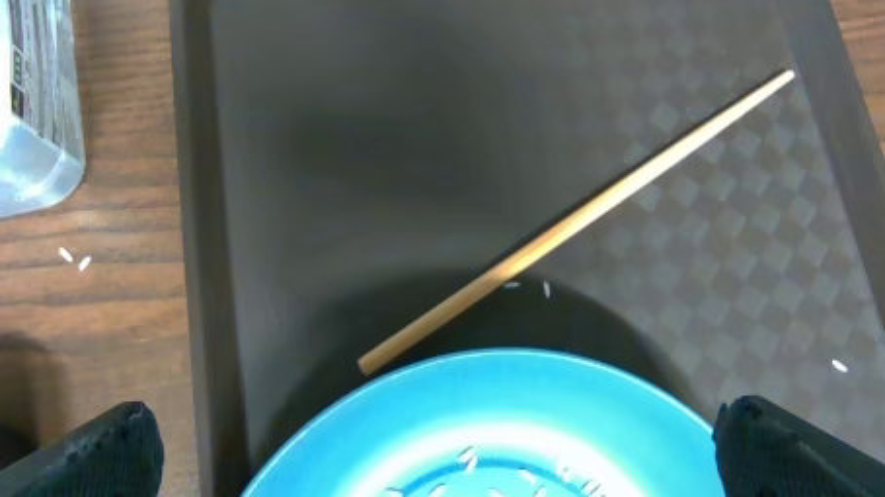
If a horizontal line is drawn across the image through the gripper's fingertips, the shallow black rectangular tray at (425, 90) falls above it.
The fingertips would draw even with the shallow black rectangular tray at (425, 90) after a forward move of 20.8 centimetres.
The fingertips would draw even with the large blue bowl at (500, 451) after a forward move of 10.6 centimetres.
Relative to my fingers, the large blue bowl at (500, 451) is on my right.
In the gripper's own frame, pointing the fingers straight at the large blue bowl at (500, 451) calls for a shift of 2.3 centimetres right and 11.7 centimetres down.
